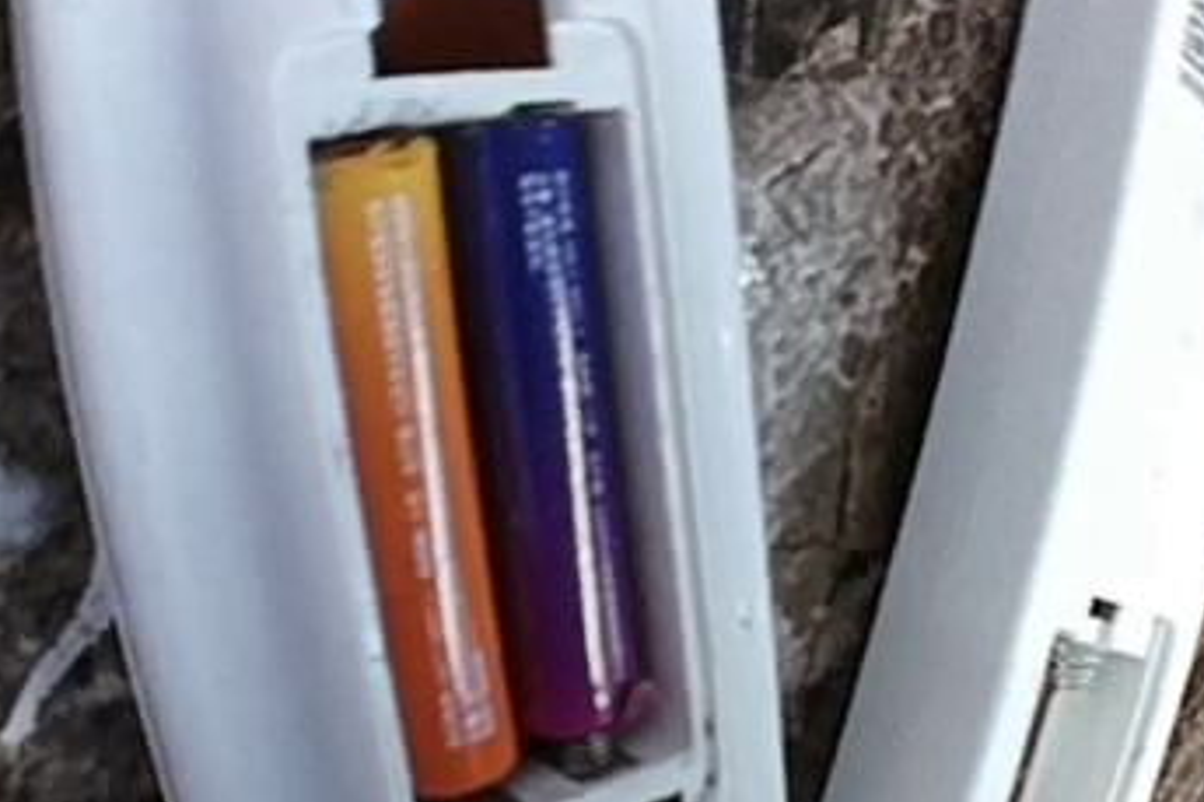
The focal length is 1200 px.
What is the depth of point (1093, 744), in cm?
12.3
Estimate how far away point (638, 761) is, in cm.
8.4
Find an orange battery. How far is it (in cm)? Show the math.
Position in the image: (390, 285)
Edges: (371, 146), (459, 795)
Size in pixels = sqrt((459 - 371)**2 + (795 - 146)**2) = 655 px
Actual size ~ 4.1 cm
Depth = focal length * actual size / size in pixels = 1200 * 4.1 / 655 = 7.5 cm
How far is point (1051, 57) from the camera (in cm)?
11.5
